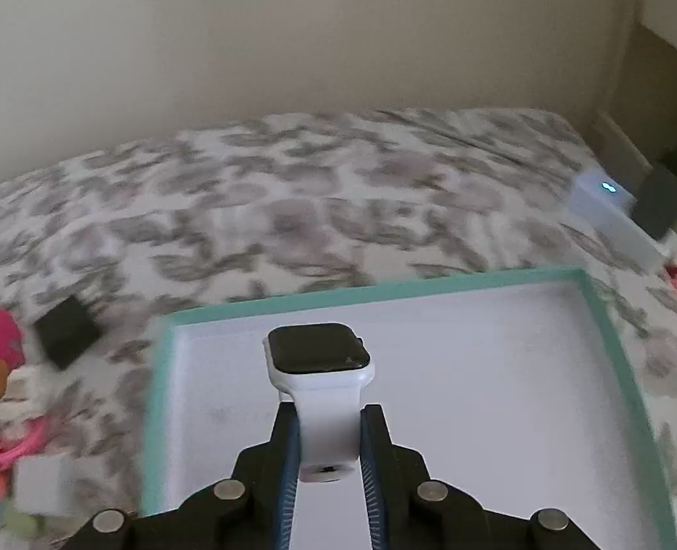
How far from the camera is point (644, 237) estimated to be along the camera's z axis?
269 millimetres

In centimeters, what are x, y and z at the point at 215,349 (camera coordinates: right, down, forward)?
(-8.2, 4.9, 25.5)

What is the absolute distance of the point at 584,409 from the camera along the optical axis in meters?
0.209

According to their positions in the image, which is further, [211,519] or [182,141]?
[182,141]

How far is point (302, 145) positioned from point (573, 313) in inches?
11.94

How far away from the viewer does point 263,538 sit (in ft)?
0.205

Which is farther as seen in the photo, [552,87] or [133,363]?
[552,87]

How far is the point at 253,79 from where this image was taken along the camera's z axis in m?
0.450

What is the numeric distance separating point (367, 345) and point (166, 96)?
16.68 inches

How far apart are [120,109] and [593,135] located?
68.5 cm

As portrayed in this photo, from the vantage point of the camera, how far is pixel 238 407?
22.9cm

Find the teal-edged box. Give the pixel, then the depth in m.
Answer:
(608, 326), 0.222 m

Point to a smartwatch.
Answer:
[318, 360]

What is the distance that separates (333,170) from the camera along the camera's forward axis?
372 mm

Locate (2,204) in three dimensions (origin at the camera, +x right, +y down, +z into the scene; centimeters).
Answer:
(-49.3, -11.8, 42.9)

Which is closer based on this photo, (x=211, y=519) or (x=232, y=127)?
(x=211, y=519)

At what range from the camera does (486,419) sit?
214 millimetres

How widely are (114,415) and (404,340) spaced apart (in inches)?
8.07

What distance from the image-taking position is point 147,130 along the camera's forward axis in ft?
1.581
